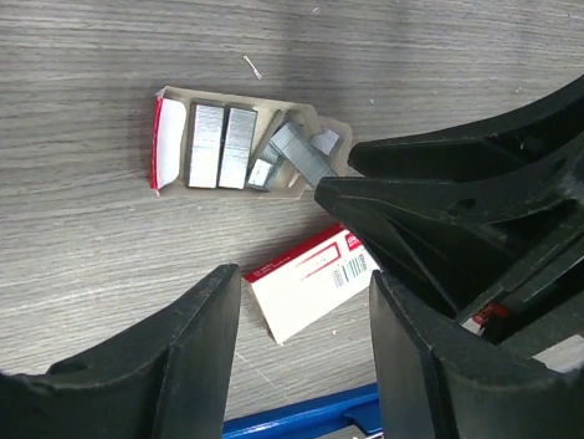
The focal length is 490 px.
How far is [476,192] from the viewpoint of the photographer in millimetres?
145

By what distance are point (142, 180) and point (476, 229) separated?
13.2 centimetres

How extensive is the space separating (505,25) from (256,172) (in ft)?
0.58

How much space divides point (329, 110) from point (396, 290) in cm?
13.7

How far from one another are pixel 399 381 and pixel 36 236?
0.500 feet

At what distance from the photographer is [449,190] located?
0.16m

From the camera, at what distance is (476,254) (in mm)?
164

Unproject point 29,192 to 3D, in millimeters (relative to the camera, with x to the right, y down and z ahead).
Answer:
(-98, -10, 184)

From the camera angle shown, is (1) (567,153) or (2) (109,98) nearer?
(1) (567,153)

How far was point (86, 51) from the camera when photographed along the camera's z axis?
0.18 meters

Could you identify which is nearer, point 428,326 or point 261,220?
point 428,326

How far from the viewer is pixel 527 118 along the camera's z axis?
6.49 inches

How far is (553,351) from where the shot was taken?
420 millimetres

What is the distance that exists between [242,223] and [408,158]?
82 millimetres

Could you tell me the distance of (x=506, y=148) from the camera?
172mm

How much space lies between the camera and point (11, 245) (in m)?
0.19

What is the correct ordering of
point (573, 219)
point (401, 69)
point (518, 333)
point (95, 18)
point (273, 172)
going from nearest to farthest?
point (573, 219) → point (518, 333) → point (95, 18) → point (273, 172) → point (401, 69)

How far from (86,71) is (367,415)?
9.38 inches

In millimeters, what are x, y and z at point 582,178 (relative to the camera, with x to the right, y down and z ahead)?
(66, -9, 108)

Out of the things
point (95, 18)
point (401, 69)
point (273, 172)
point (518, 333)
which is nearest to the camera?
point (518, 333)

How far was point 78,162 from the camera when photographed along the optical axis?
18.9cm

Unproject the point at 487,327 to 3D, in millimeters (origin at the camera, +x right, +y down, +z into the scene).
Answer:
(73, 40, 177)

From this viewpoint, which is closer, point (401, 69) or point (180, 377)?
point (180, 377)
